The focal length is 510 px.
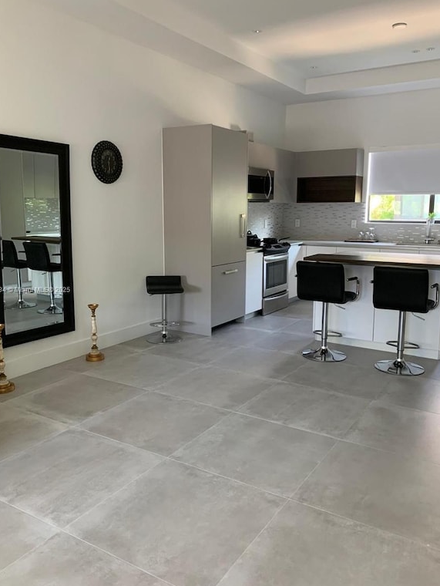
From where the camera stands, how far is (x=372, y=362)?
4650mm

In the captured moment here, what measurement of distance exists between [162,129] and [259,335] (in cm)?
247

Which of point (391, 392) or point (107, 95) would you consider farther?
point (107, 95)

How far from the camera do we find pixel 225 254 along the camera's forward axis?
563cm

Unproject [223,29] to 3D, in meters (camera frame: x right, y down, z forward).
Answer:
(0.04, -2.67, 5.12)

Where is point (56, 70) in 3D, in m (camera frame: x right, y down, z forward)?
(-1.36, -1.86, 4.21)

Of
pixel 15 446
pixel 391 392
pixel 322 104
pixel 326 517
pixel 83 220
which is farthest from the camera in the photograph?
pixel 322 104

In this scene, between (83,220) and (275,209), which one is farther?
(275,209)

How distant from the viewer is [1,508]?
237cm

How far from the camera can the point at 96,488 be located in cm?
255

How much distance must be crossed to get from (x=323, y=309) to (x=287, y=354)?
0.55 metres

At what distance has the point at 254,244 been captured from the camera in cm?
659

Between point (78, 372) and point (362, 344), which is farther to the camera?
point (362, 344)

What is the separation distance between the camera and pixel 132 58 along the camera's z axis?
4.93 m

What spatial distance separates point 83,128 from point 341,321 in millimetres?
3108

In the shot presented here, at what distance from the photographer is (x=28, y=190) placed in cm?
404

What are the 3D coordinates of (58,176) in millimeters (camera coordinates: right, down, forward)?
(-1382, -990, 4310)

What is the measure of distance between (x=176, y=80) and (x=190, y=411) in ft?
12.3

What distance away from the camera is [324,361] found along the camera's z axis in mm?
4658

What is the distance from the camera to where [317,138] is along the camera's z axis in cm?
782

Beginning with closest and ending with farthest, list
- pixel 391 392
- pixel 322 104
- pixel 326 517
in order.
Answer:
pixel 326 517, pixel 391 392, pixel 322 104

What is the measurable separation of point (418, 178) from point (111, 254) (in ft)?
15.1

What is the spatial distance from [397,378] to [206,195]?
2600mm
